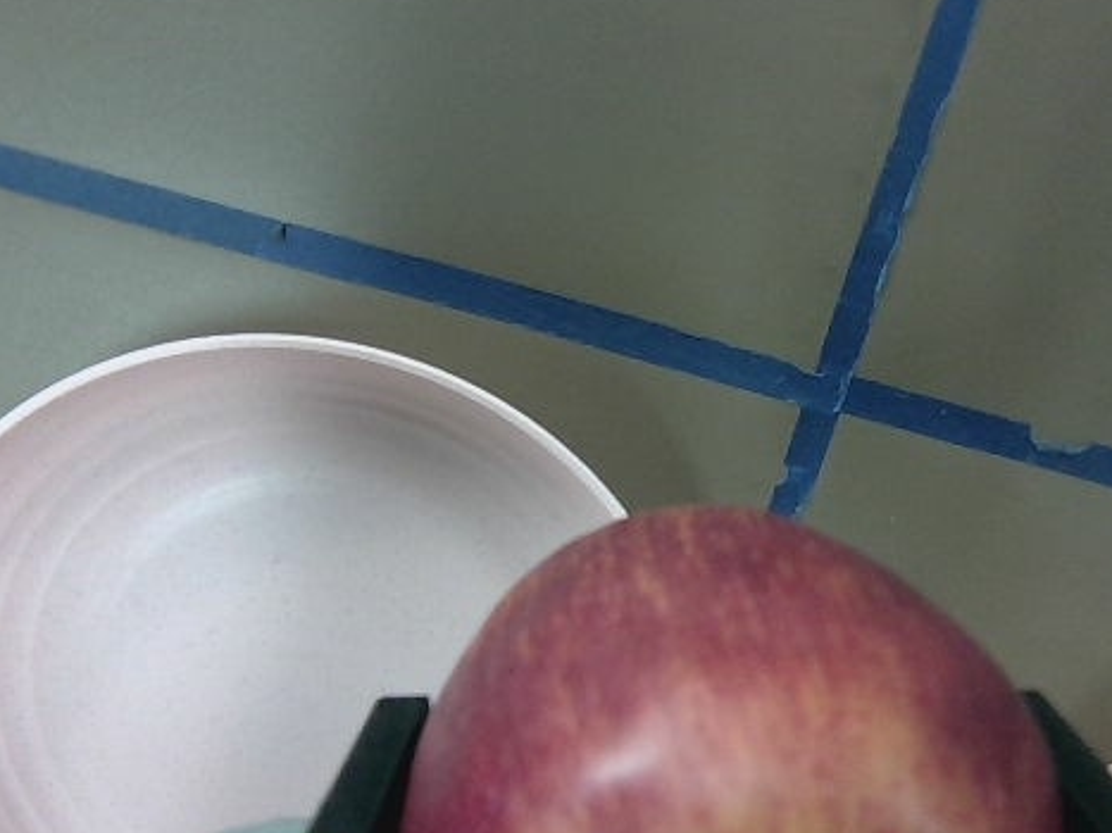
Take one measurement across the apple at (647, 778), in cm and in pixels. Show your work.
Physical span ≈ 6.9 cm
Endpoints: (410, 778), (1053, 778)
Span in pixels = 1053 − 410 = 643 px
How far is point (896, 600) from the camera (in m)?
0.126
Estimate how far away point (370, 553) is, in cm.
28.1
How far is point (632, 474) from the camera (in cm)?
28.4
